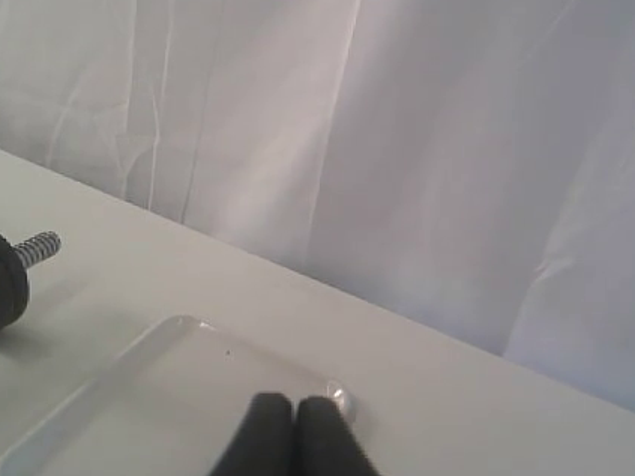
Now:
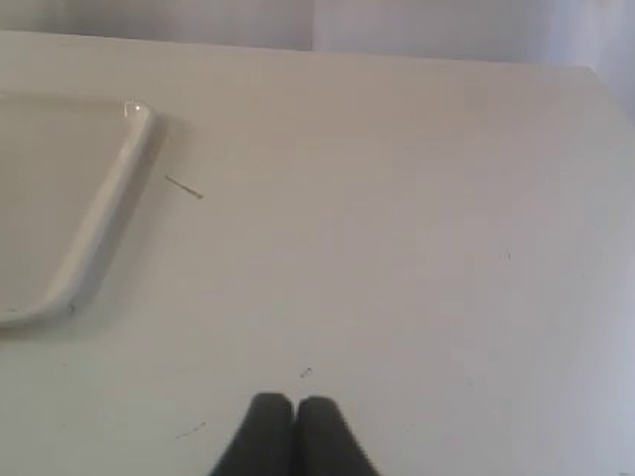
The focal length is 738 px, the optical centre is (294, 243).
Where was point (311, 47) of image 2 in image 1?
[504, 353]
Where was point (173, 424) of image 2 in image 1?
out of view
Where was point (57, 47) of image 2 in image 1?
[291, 287]
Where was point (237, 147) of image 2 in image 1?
[411, 462]
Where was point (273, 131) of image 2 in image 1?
[446, 451]
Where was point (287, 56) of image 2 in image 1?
[478, 358]
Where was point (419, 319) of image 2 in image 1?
out of view
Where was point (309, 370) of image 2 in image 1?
out of view
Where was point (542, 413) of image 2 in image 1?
out of view
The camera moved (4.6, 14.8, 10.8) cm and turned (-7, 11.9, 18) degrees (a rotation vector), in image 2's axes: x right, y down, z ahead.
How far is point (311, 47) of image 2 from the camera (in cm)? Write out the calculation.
In image 1: (504, 353)
Lens distortion: small
With the camera's turn undone = (504, 353) rotated by (7, -11.9, -18) degrees = (355, 217)
Shift in y = 217 − 47 = 170 px
Pixels from centre = 217 − 243 = -26 px
Depth = (focal length × move down − pixels from centre × move ahead) ÷ shift = (738 × 14.8 − (-26) × 10.8) ÷ 170 = (10922.4 − (-280.8)) ÷ 170 = 11203.2 ÷ 170 = 65.9 cm
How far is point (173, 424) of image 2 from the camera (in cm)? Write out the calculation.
In image 1: out of view, so can't triangulate
Estimated depth ≈ 30.7 cm
